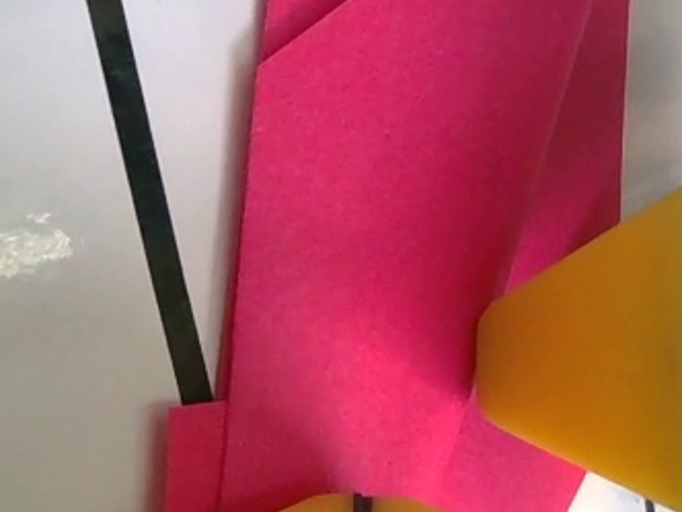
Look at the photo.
From the lens, the surface at (175, 369) is about 3.4 inches away.
From the lens, the surface at (522, 202) is about 4.8 inches away.
From the lens, the surface at (646, 426) is about 3.3 inches away.
From the lens, the surface at (370, 114) is about 4.0 inches away.
